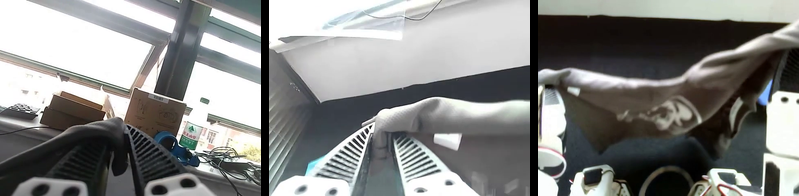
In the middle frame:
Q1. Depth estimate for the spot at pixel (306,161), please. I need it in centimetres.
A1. ~59.3 centimetres.

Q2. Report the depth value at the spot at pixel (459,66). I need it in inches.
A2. ~26.3 inches.

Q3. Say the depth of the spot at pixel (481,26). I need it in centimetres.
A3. ~57.2 centimetres.

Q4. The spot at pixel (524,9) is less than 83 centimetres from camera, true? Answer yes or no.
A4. Yes.

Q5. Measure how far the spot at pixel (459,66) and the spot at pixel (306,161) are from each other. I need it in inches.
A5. ~23.7 inches.

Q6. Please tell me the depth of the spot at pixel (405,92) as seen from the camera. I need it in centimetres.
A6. ~72.5 centimetres.

